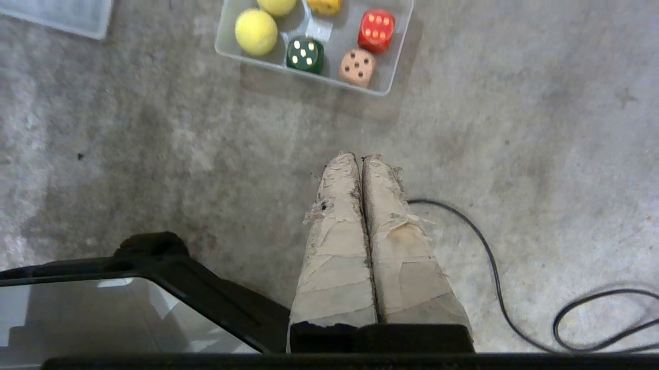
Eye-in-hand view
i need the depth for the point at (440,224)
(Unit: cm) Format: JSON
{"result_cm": 55.3}

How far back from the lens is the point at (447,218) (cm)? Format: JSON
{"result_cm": 55.1}

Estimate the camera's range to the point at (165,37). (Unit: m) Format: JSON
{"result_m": 0.558}

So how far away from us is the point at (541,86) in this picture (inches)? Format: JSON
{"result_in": 20.7}

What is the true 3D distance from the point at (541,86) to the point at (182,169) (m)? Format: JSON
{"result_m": 0.614}

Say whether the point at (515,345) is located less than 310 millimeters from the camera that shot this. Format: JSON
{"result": false}

